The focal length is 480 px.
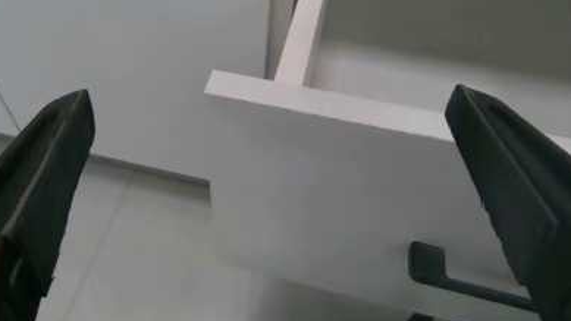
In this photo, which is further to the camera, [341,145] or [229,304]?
[229,304]

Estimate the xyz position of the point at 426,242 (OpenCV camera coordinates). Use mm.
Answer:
(85, 50, 309)

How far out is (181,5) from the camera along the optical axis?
0.45 m

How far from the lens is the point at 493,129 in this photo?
0.12 metres

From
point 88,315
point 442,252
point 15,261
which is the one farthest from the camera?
point 88,315

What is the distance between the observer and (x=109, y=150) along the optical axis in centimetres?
66.9

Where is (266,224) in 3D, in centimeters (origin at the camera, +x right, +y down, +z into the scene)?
(-1.4, 4.4, 33.4)

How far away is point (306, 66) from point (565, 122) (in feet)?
1.02

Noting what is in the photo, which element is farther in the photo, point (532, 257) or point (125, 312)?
point (125, 312)

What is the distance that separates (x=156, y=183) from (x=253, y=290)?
225mm

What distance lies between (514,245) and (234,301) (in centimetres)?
59.8

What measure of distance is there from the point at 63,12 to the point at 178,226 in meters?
0.35

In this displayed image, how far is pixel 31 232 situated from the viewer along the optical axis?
0.279 ft

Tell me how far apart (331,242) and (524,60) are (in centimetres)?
33.5

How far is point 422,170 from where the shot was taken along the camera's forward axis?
256 millimetres

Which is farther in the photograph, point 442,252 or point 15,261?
point 442,252

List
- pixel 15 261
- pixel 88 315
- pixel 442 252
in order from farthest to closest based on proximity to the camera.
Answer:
pixel 88 315, pixel 442 252, pixel 15 261

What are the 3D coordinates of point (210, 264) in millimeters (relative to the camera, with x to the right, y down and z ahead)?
(-110, 148, 694)

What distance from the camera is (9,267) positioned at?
0.08 meters

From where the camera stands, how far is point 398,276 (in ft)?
1.15

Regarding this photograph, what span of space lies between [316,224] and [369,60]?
0.25 m

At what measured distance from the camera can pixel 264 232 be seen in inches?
13.47

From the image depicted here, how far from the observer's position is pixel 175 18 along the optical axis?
46.1 centimetres
